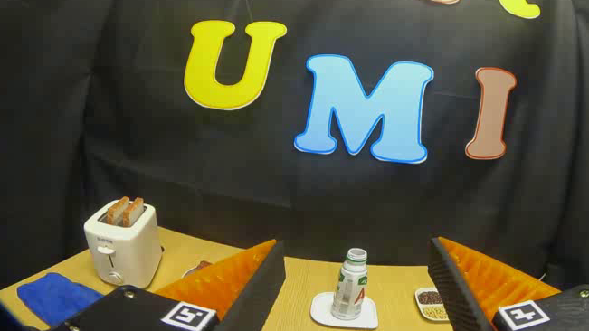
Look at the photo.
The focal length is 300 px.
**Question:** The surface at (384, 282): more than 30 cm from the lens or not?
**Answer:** Yes.

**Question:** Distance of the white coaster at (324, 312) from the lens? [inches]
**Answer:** Approximately 23 in.

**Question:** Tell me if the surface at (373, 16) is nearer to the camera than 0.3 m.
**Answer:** No.

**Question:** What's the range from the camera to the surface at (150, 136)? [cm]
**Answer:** Approximately 88 cm.

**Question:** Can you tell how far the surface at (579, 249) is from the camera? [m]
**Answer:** Approximately 0.55 m.

